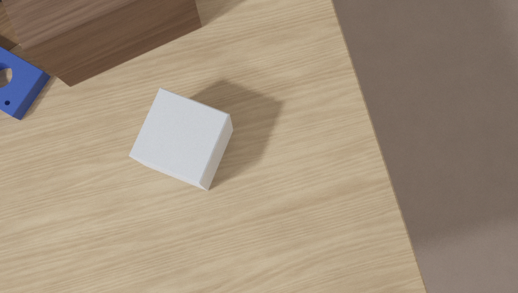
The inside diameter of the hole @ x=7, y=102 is 0.4 cm.
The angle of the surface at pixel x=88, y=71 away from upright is 0 deg.
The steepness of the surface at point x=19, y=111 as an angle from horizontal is 89 deg.
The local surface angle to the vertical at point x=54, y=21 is 90 deg.
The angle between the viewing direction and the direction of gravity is 11 deg.
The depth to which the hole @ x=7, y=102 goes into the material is 0.5 cm.
